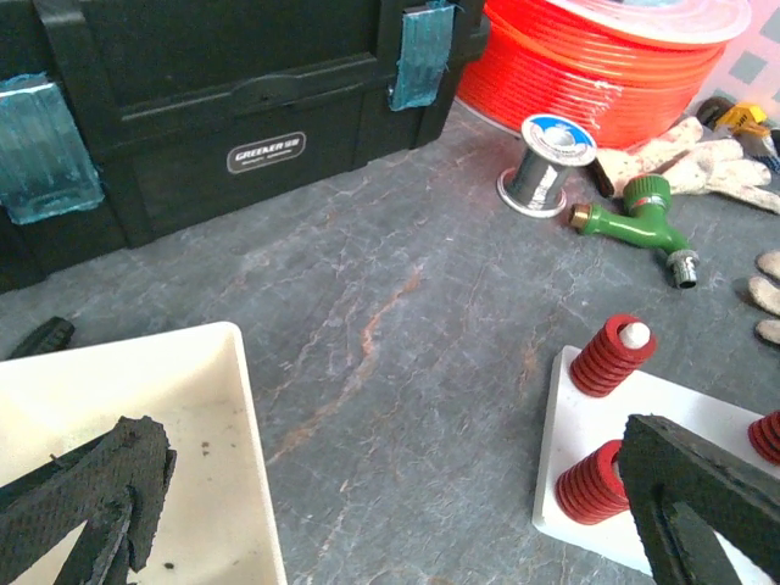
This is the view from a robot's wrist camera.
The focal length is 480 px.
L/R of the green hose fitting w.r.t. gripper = right
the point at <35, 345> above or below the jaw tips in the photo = above
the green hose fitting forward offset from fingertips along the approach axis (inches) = 14.2
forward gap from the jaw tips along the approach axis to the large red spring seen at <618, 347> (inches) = 6.5
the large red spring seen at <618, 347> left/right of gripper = right
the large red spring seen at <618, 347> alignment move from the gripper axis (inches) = right: 4.9 / down: 2.9
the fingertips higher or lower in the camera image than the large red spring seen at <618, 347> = lower
